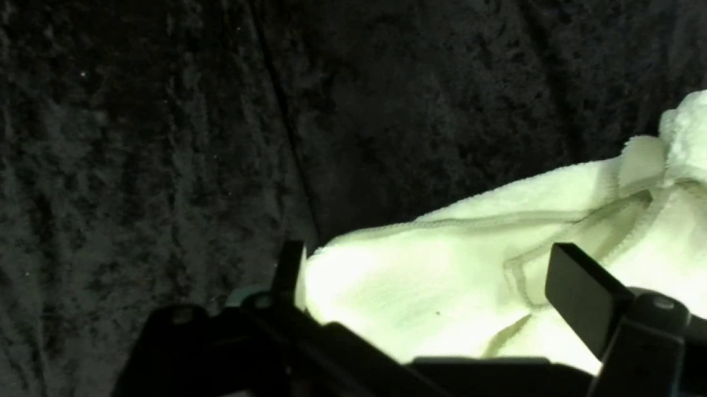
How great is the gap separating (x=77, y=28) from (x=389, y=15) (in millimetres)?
152

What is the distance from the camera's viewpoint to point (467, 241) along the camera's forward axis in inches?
9.26

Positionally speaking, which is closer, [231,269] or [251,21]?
[251,21]

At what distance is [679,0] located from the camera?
9.21 inches

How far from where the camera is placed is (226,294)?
0.802 ft

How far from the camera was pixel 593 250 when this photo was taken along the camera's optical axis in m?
0.226

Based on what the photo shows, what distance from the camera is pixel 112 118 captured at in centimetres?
22.4

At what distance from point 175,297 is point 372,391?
19.3cm

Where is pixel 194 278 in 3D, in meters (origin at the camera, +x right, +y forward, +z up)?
(-0.085, 0.241, -0.043)

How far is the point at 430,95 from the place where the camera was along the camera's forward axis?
0.765 ft

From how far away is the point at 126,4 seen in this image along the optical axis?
0.215 meters

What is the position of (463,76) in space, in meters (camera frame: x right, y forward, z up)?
(0.056, 0.233, 0.063)

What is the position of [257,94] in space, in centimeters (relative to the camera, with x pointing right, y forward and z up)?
(-4.9, 22.7, 5.3)

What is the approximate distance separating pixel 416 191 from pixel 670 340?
153 millimetres

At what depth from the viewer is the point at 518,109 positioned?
0.780ft

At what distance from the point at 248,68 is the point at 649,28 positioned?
0.205 metres

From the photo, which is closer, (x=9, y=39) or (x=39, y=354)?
(x=9, y=39)

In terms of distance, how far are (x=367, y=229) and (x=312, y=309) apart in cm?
5.1

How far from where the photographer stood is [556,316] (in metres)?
0.234

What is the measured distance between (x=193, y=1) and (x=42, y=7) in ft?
0.235

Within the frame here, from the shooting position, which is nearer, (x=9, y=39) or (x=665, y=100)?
(x=9, y=39)
